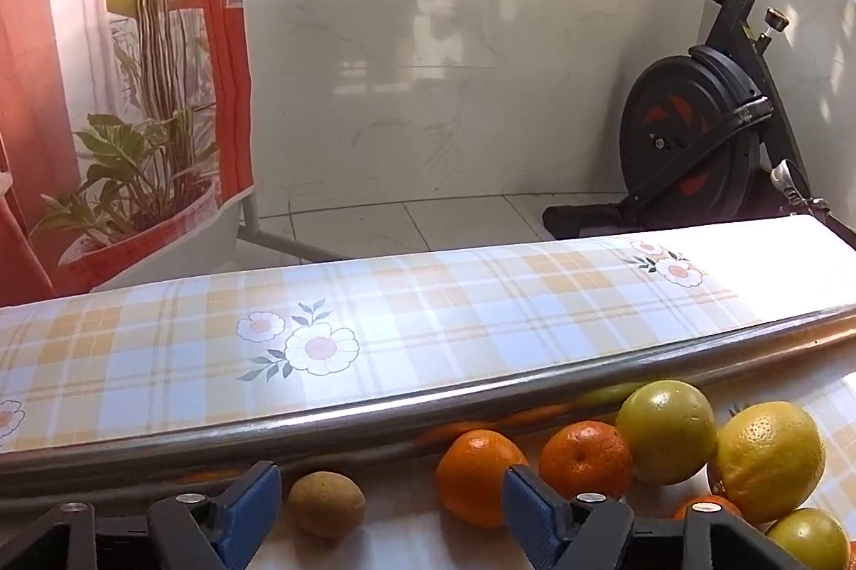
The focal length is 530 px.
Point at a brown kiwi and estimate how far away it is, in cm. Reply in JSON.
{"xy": [324, 503], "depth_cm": 19.1}
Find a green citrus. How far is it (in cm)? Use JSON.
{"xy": [667, 432], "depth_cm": 19.9}
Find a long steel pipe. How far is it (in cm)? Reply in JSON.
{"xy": [399, 418], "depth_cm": 21.4}
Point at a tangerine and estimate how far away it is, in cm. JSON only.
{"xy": [585, 458], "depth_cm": 19.6}
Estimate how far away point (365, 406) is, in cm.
21.5
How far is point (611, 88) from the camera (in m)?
1.27
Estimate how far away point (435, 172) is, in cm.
135.5
